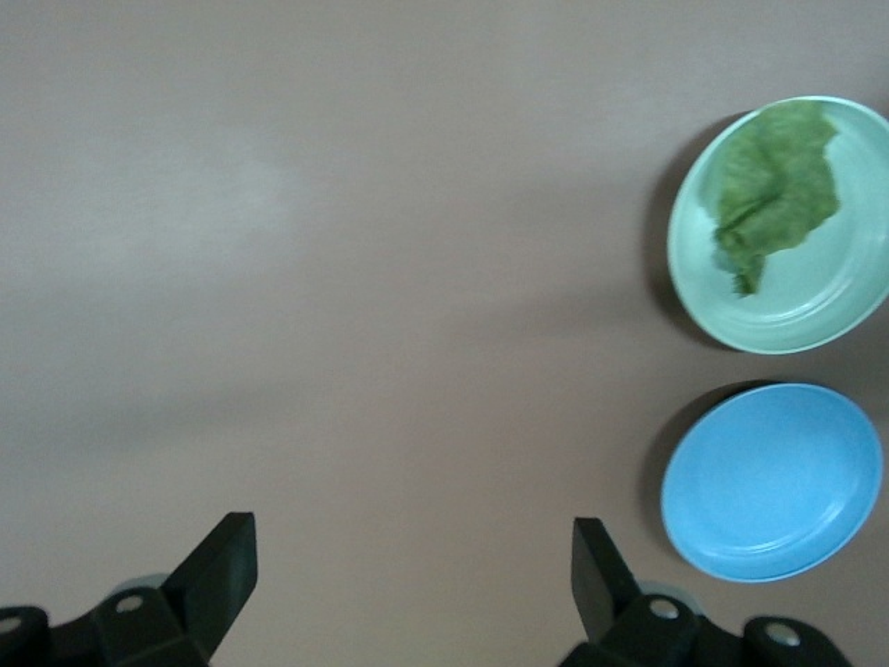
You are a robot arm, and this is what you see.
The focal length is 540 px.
Prompt: If the frame stays fixed, which way must the picture move to put the mint green plate at (821, 327) in the centre, left or right?
Response: Left

Prompt: If something struck the dark green lettuce at (774, 179) on its left as seen in the photo, would the dark green lettuce at (774, 179) move toward the middle or the edge of the frame?
Response: The edge

